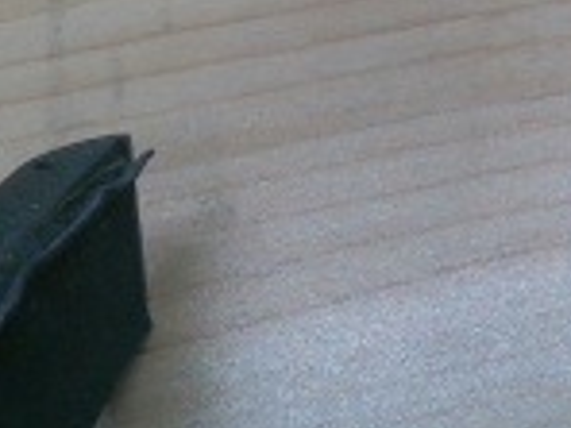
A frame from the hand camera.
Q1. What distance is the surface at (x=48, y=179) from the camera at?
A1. Roughly 8.4 centimetres.

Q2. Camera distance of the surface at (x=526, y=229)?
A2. Roughly 11.2 centimetres.

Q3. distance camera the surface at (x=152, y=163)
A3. Roughly 12.2 centimetres.

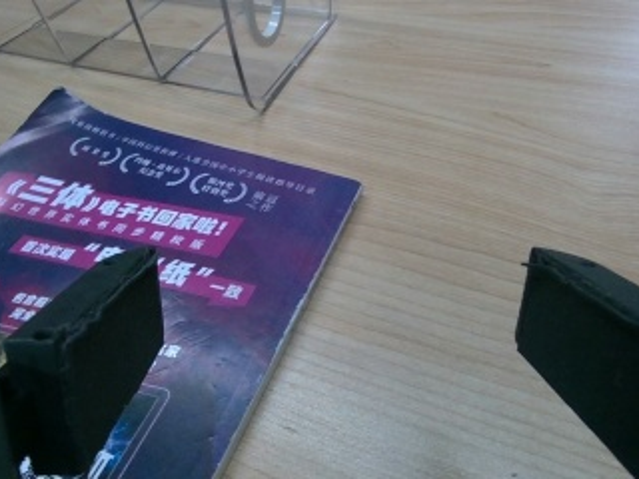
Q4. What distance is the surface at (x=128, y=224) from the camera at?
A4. Roughly 19.2 centimetres.

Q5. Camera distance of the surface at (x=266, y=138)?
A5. Roughly 24.0 centimetres.

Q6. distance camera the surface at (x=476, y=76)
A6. Roughly 26.4 centimetres.

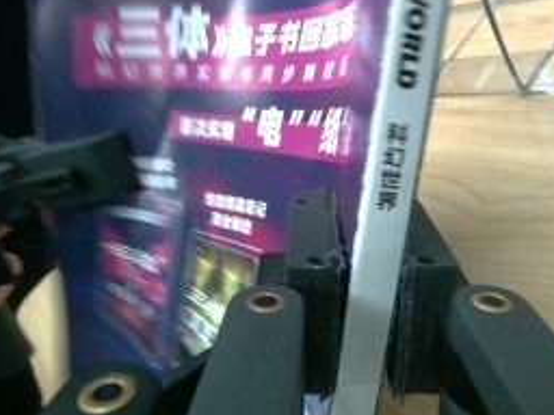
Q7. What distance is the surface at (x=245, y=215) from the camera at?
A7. Roughly 16.4 centimetres.

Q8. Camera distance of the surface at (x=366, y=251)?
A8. Roughly 7.6 centimetres.

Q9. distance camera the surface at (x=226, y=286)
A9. Roughly 17.2 centimetres.

